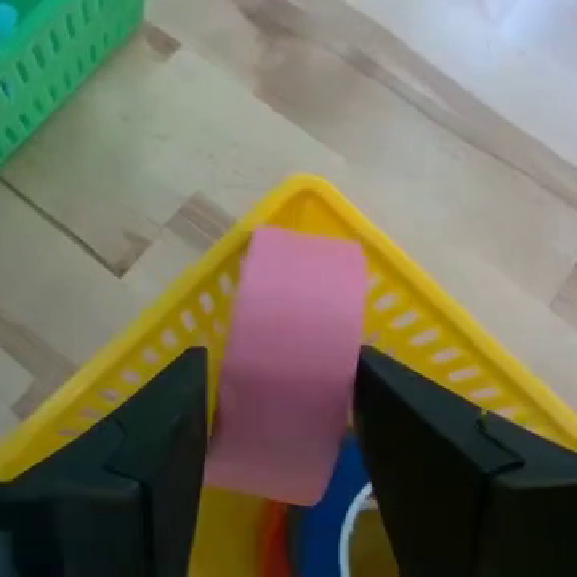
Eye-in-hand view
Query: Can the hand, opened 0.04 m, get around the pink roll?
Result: Yes
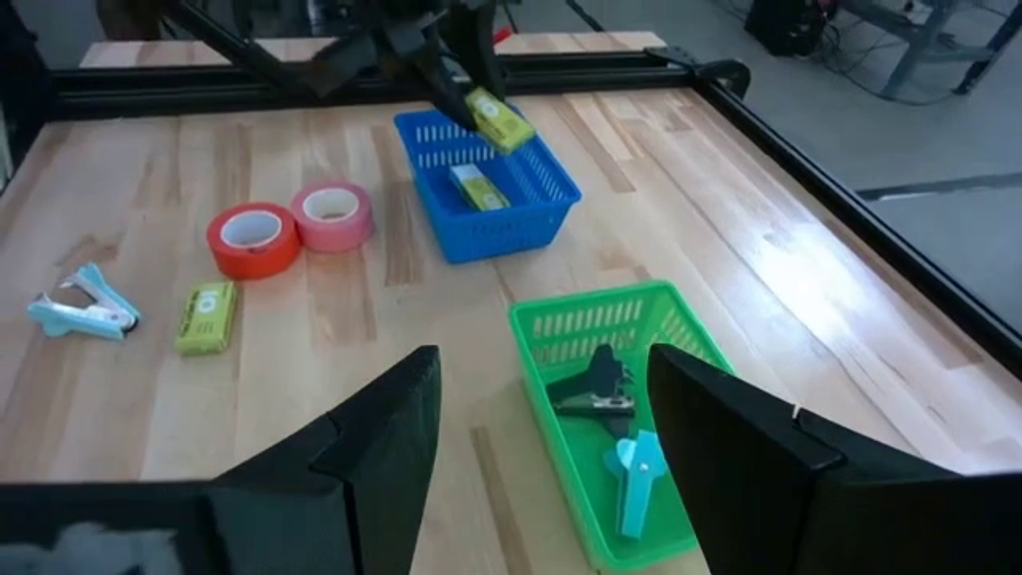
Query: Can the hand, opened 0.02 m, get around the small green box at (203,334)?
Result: No
